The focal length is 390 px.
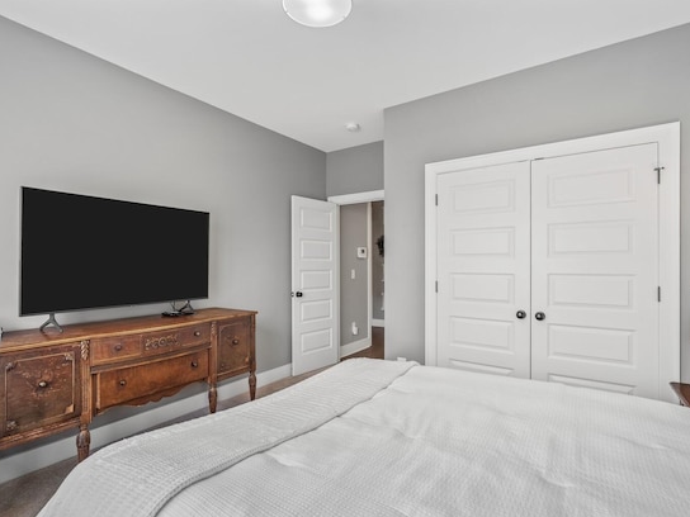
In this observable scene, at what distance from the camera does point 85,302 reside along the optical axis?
2378 millimetres

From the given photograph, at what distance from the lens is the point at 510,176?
3.07 meters

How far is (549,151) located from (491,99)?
25.0 inches

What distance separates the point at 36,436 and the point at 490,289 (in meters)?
3.06

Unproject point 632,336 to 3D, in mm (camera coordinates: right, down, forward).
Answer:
(1853, 506, 2653)

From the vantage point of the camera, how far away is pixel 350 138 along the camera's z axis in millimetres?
4469

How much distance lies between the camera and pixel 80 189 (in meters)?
2.60

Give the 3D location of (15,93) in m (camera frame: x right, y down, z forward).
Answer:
(-2.00, -1.00, 2.28)

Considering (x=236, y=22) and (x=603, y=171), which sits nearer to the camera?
(x=236, y=22)

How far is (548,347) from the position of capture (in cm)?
292

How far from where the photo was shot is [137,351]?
240 centimetres

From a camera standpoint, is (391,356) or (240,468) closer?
(240,468)

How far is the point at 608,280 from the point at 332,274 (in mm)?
2856

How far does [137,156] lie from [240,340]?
1.65 meters

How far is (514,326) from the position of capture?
10.0ft

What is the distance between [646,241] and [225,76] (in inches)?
123

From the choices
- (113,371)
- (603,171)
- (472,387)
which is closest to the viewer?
(472,387)

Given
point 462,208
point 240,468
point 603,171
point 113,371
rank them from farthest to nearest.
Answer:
point 462,208 → point 603,171 → point 113,371 → point 240,468

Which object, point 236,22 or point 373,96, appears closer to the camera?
point 236,22

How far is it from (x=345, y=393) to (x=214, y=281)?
2245 millimetres

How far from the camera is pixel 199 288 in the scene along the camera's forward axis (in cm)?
317

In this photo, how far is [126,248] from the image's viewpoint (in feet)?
8.67

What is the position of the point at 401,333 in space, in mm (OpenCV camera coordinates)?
(498, 677, 3551)
